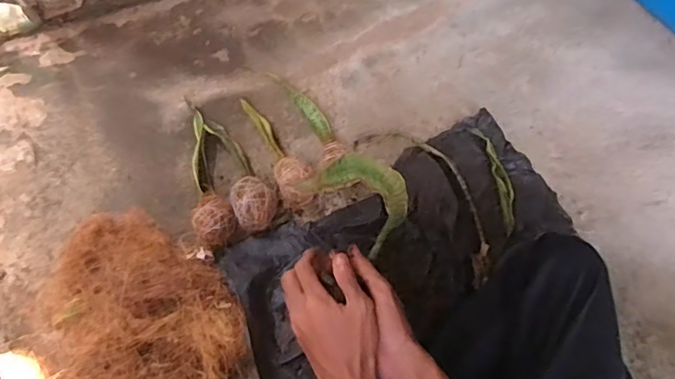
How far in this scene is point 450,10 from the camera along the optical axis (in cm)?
114.1

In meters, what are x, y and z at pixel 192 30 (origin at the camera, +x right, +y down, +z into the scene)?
(-0.307, -0.337, 1.095)

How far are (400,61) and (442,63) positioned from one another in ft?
0.276

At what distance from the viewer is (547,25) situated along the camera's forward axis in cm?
109.1

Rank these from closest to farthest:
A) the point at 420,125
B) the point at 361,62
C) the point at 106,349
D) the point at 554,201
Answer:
the point at 106,349 < the point at 554,201 < the point at 420,125 < the point at 361,62

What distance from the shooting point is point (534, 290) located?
65.0 cm

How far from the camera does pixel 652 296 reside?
773 millimetres

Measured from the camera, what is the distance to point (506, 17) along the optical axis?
3.631 feet

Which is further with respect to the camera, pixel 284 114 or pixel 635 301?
pixel 284 114

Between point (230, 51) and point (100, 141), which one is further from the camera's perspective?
point (230, 51)

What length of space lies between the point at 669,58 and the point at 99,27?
46.67 inches

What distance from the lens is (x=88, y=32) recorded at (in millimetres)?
1120

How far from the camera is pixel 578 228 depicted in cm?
84.2

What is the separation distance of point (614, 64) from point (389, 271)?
64.9cm

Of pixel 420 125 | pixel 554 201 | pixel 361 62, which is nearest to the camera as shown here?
pixel 554 201

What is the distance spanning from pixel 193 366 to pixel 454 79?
69.6 cm

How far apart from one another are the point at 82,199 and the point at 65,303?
0.205 m

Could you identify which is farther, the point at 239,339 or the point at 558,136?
the point at 558,136

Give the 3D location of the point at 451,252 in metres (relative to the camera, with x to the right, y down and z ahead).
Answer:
(0.176, 0.097, 0.795)

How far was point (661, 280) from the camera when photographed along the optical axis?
787 mm

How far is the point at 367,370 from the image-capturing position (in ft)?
1.552

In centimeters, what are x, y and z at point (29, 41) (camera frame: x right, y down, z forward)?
(-66.7, -32.1, 111.7)

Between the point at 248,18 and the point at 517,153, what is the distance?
61.8cm
